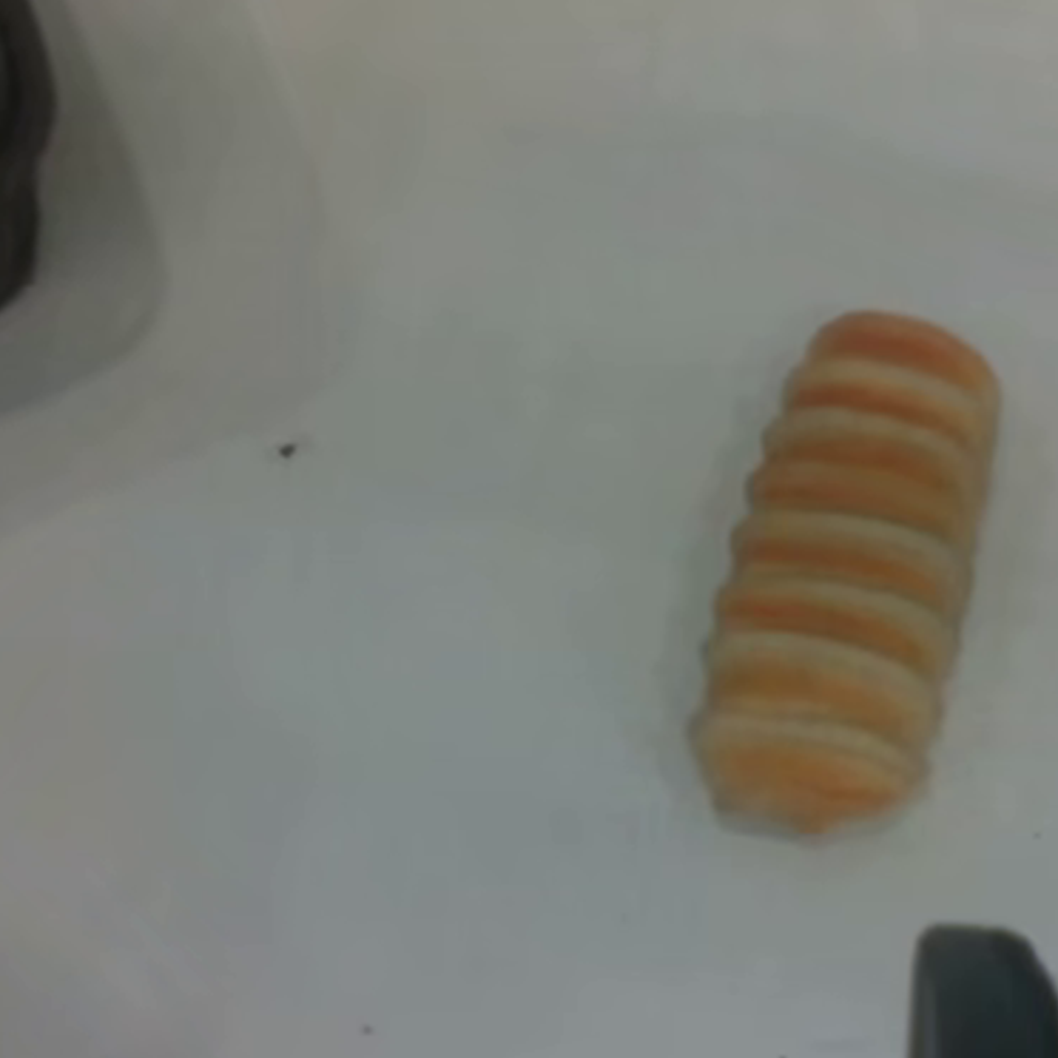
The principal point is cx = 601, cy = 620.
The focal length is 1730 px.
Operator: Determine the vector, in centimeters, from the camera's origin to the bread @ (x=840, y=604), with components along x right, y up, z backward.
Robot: (6.1, 0.4, -44.0)
